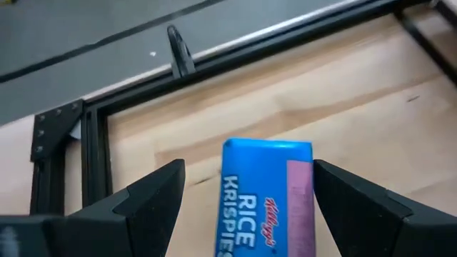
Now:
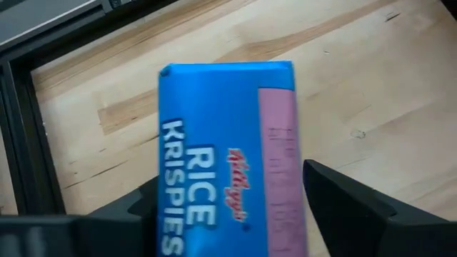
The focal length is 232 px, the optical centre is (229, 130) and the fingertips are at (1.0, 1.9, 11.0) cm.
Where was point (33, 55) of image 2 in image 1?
[114, 105]
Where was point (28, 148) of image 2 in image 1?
[97, 179]
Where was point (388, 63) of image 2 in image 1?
[404, 140]
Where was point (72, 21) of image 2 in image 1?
[148, 82]
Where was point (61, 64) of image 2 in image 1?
[133, 113]
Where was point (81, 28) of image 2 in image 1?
[154, 88]
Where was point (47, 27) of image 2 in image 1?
[128, 86]
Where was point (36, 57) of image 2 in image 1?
[115, 106]
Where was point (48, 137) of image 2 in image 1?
[112, 171]
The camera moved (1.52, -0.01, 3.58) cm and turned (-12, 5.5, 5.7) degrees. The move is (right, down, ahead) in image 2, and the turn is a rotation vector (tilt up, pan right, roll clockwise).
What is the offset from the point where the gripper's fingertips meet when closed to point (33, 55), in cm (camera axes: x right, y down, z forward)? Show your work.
Match in image 1: (114, 105)
Lens distortion: small
With the camera's turn undone = (114, 105) rotated by (12, -5.5, -5.7) degrees = (74, 65)
Disparity in x = 74 - 33 = 41 px
Pixels from centre = 74 - 229 = -155 px
Depth = (focal length · move right - pixels from centre · move ahead) / disparity = (232 · 1.52 - (-155) · 3.58) / 41 = (352.64 - (-554.9)) / 41 = 907.54 / 41 = 22.1 cm
Right of the camera ≈ -19.0 cm
Down from the camera ≈ -7.2 cm
Offset = (right, down, depth) - fingertips = (-19.0, -7.2, 22.1) - (1.0, 1.9, 11.0) = (-20.0, -9.1, 11.1) cm
Would the fingertips close on that exact spot? no
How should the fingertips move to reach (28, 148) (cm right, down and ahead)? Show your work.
Match in image 1: (97, 179)
Lens distortion: small
With the camera's turn undone = (97, 179) rotated by (12, -5.5, -5.7) degrees = (74, 145)
Disparity in x = 74 - 28 = 46 px
Pixels from centre = 74 - 229 = -155 px
Depth = (focal length · move right - pixels from centre · move ahead) / disparity = (232 · 1.52 - (-155) · 3.58) / 46 = (352.64 - (-554.9)) / 46 = 907.54 / 46 = 19.7 cm
Right of the camera ≈ -17.4 cm
Down from the camera ≈ 1.6 cm
Offset = (right, down, depth) - fingertips = (-17.4, 1.6, 19.7) - (1.0, 1.9, 11.0) = (-18.4, -0.3, 8.7) cm
Would the fingertips close on that exact spot? no
